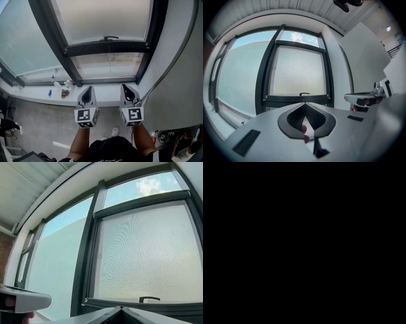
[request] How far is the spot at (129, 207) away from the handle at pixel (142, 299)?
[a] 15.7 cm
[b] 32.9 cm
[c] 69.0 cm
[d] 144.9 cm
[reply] [c] 69.0 cm
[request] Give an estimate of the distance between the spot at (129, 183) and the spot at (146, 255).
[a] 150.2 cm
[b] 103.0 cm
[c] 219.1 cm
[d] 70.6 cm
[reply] [b] 103.0 cm
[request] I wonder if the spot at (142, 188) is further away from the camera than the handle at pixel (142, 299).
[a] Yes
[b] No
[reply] [a] Yes
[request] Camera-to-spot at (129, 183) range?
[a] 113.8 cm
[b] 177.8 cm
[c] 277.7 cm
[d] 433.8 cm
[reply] [a] 113.8 cm
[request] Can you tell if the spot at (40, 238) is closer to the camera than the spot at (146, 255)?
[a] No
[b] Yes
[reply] [a] No
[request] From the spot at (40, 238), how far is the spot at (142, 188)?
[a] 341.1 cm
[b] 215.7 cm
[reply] [b] 215.7 cm
